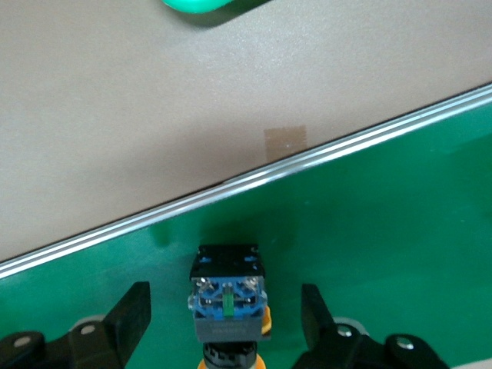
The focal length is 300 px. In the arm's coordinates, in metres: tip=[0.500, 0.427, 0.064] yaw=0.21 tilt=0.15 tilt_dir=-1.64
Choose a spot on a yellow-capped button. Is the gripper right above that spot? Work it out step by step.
Yellow-capped button: pixel (228, 302)
Where the gripper would land: (228, 294)
Offset right in the image ≈ 0.003 m
Offset up in the image ≈ 0.016 m (as if seen from straight overhead; perspective puts the point's pixel below the landing spot)
Image right, in the arm's axes = (cos(yaw), sin(yaw)) = (cos(0.21), sin(0.21)) = (0.978, 0.208)
Image up, in the arm's axes = (-sin(yaw), cos(yaw)) = (-0.208, 0.978)
Move = offset right × image right + offset up × image up = 0.003 × (0.978, 0.208) + 0.016 × (-0.208, 0.978) = (0.000, 0.016) m
Goal = tip + move = (0.500, 0.427) + (0.000, 0.016) = (0.500, 0.443) m
Distance to move = √(0.000² + 0.016²) = 0.016 m
Lined up (within 0.02 m)? 0.016 < 0.02, so yes
